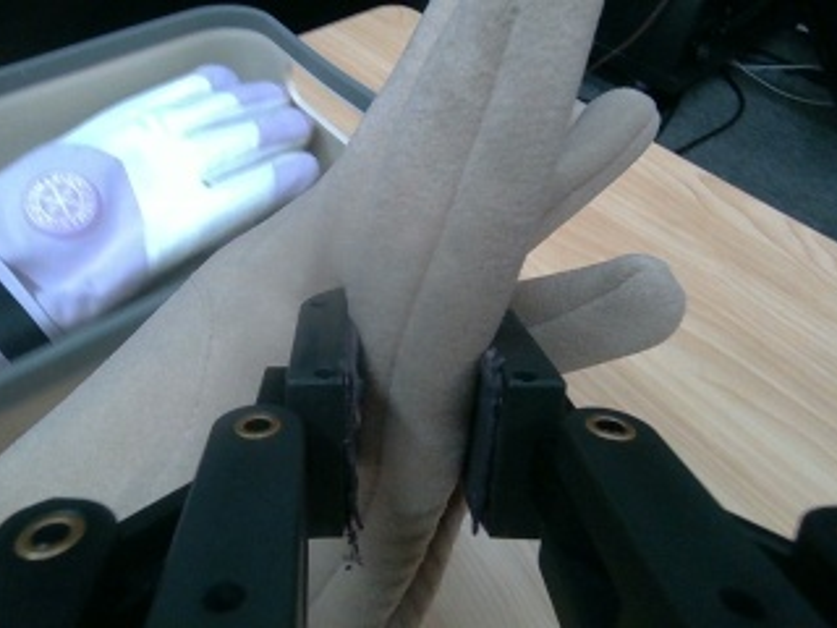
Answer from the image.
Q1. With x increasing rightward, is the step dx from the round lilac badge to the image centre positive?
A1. Yes.

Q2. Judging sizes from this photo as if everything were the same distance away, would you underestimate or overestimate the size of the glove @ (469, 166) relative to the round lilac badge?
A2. Overestimate.

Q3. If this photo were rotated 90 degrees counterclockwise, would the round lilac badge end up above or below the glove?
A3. Below.

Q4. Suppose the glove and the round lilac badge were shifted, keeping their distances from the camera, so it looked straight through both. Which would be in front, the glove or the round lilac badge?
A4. The glove.

